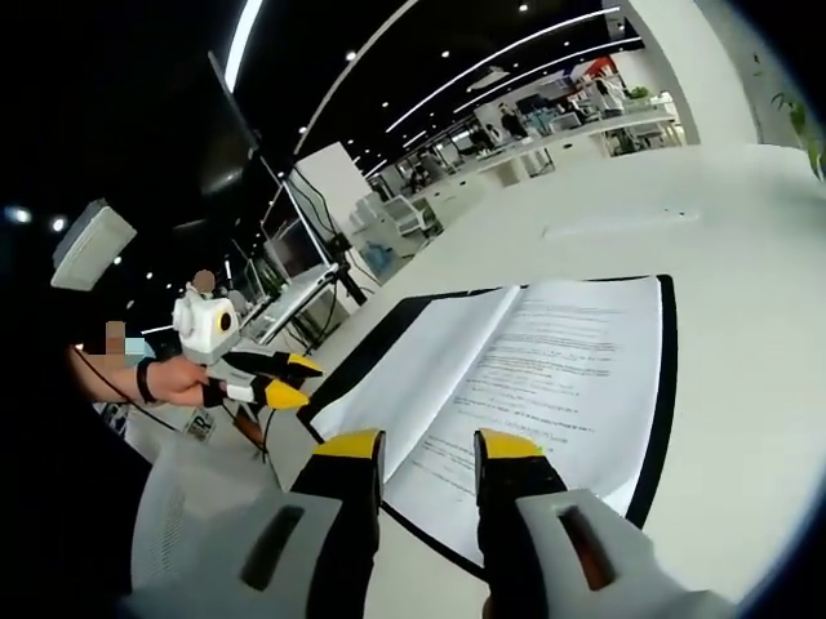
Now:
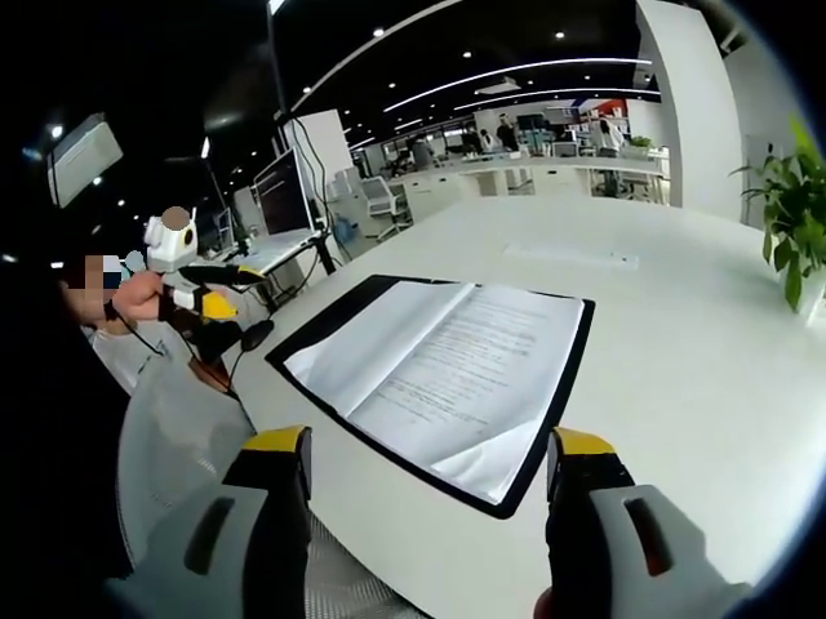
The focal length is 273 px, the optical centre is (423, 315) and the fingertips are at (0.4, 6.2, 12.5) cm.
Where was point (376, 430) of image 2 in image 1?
[415, 510]
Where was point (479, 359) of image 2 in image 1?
[543, 394]
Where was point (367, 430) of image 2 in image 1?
[404, 511]
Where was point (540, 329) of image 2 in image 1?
[615, 330]
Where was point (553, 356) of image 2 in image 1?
[642, 367]
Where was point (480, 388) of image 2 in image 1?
[550, 440]
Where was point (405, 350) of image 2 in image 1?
[445, 392]
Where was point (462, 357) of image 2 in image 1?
[519, 396]
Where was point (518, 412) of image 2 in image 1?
[610, 465]
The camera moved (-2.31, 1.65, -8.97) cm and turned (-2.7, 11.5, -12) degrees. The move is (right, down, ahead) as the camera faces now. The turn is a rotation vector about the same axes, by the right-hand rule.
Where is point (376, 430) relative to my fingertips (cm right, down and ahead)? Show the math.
In image 1: (415, 510)
Lens distortion: too large to triangulate
Depth by eye ~ 25.8 cm
Right of the camera ~ -4.8 cm
Down from the camera ~ 11.7 cm
Offset = (right, down, depth) - fingertips = (-4.8, 11.7, 25.8) - (0.4, 6.2, 12.5) = (-5.2, 5.5, 13.3) cm
Would closing now pinch that exact spot? no
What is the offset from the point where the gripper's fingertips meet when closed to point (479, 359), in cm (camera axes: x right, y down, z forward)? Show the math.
In image 1: (543, 394)
Lens distortion: too large to triangulate
Depth by eye ~ 30.5 cm
Right of the camera ~ 6.4 cm
Down from the camera ~ 5.0 cm
Offset = (right, down, depth) - fingertips = (6.4, 5.0, 30.5) - (0.4, 6.2, 12.5) = (6.0, -1.2, 18.0) cm
Would closing now pinch that exact spot? no
